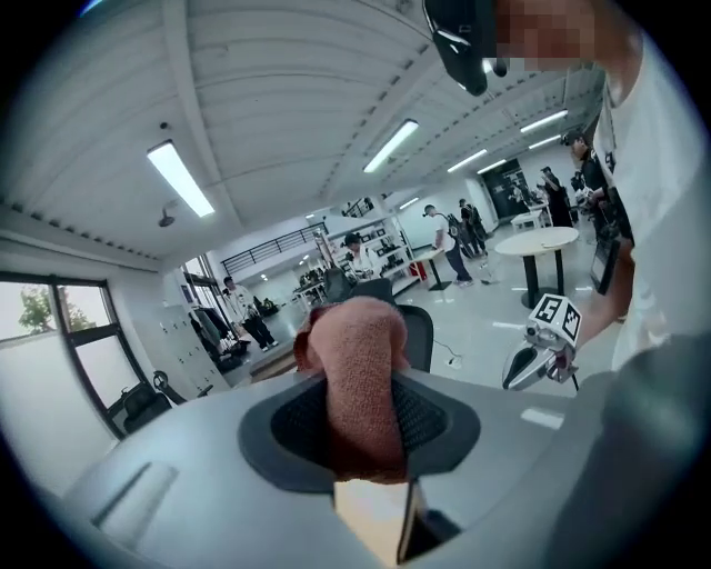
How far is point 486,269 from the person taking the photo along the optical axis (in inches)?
115.46

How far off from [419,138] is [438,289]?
2.933 meters

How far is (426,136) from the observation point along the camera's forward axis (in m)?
2.272

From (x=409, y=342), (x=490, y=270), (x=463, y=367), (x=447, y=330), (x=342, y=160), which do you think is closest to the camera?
(x=409, y=342)

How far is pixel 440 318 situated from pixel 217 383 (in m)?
3.478

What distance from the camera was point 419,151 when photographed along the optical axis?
2.749 m

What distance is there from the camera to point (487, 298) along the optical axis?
212.3cm

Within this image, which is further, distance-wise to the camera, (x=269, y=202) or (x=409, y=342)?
(x=269, y=202)

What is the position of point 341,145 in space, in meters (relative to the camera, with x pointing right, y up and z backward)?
(-0.168, 1.969, -1.951)

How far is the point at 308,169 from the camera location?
222.3 centimetres

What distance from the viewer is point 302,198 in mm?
3066

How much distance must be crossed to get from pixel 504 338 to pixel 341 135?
10.083 ft

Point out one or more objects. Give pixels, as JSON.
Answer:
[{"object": "cloth", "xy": [359, 378]}]

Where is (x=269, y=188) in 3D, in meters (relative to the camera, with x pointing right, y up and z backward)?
(-1.293, 1.484, -2.210)

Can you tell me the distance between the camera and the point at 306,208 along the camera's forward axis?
3470 mm

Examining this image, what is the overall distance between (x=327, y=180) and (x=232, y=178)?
169.0 cm

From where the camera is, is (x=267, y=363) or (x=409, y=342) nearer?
(x=409, y=342)

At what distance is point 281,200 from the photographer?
108.06 inches
